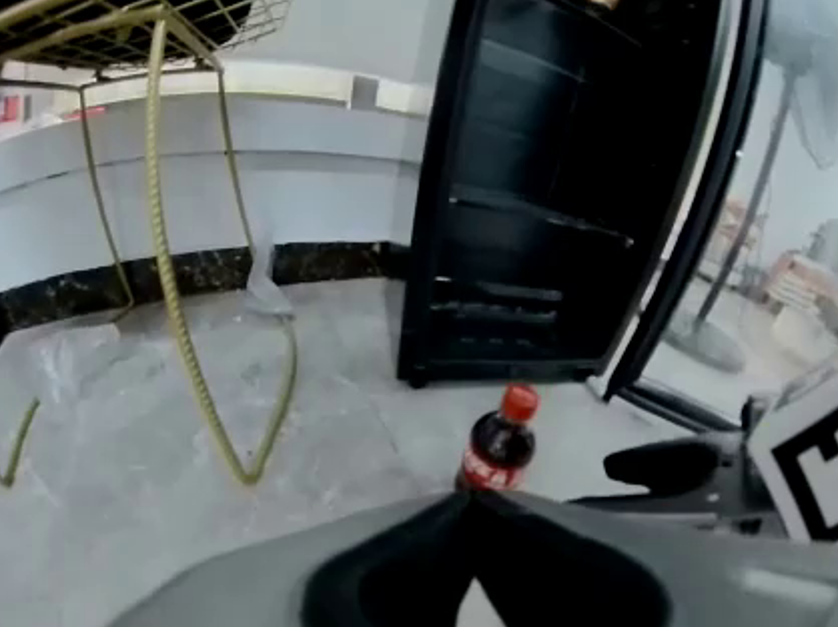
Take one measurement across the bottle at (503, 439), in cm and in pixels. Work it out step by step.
True size ≈ 5.7 cm
Edge pixels: (472, 430), (534, 448)
Size in pixels = √((534 − 472)² + (448 − 430)²) = 65 px
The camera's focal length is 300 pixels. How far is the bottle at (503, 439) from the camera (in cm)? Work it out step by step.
Depth = focal length × true size / size in pixels = 300 × 5.7 / 65 = 26.3 cm
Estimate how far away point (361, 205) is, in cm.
68.2
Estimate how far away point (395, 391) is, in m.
0.449
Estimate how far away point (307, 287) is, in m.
0.686
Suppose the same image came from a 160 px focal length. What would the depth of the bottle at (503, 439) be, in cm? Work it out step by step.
Depth = focal length × true size / size in pixels = 160 × 5.7 / 65 = 14.0 cm
